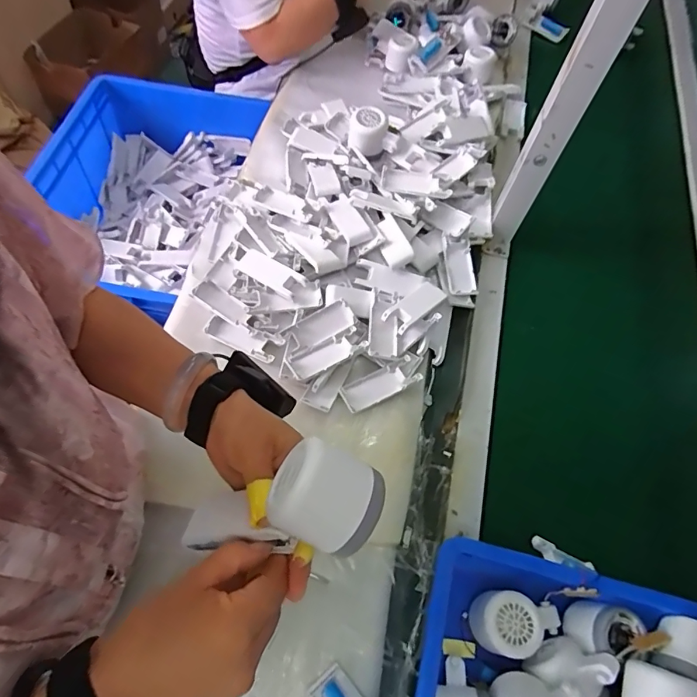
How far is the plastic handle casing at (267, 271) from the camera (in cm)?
62.6
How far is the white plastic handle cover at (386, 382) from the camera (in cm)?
57.9
